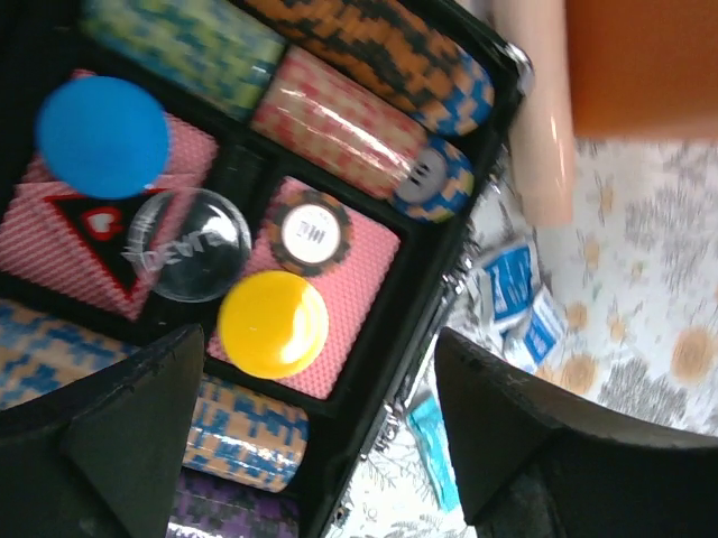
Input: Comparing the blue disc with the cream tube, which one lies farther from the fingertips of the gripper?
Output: cream tube
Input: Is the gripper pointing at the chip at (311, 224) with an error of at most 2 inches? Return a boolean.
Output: True
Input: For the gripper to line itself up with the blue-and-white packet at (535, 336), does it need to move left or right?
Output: right
